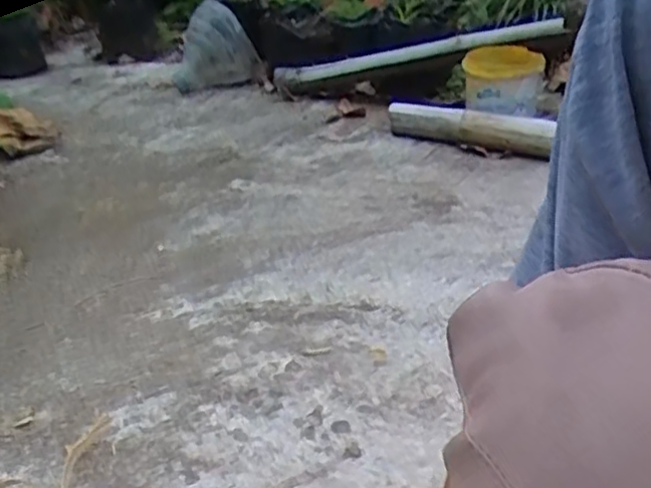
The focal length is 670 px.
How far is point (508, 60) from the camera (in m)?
1.452
